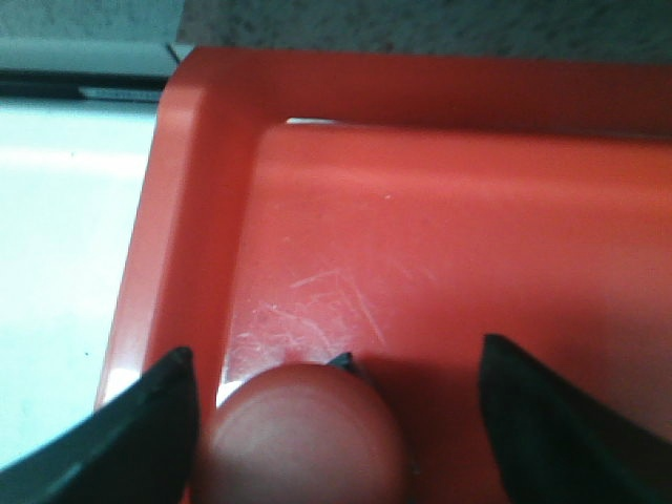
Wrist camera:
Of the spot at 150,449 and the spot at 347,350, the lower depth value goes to the spot at 150,449.
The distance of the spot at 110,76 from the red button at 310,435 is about 17 cm.
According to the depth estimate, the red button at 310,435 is 9 cm from the camera.
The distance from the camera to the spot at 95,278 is 19 cm.
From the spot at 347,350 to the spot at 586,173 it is 10 cm.
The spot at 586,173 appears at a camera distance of 17 cm.
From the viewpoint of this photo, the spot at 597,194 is 17 cm away.
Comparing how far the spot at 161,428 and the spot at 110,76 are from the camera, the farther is the spot at 110,76.
